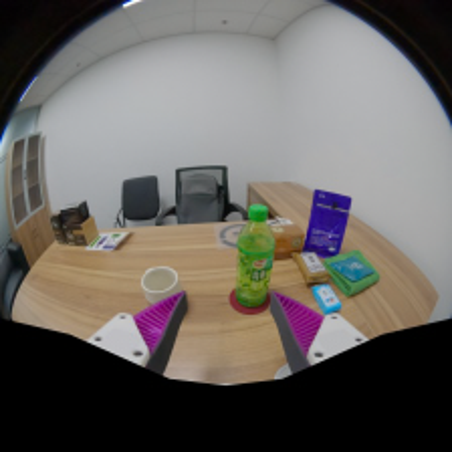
Assuming the axes x right, y forward, z up, what is the location of the green plastic bottle in mm relative to the camera?

46, 283, -53

Can you work out the 3D position of the white cup relative to the camera? Please use x right, y forward, z up and give the numbers in mm.

-145, 339, -124

With the camera at the origin and axes x right, y forward, z up, what are the coordinates of the purple book in mm?

301, 442, 23

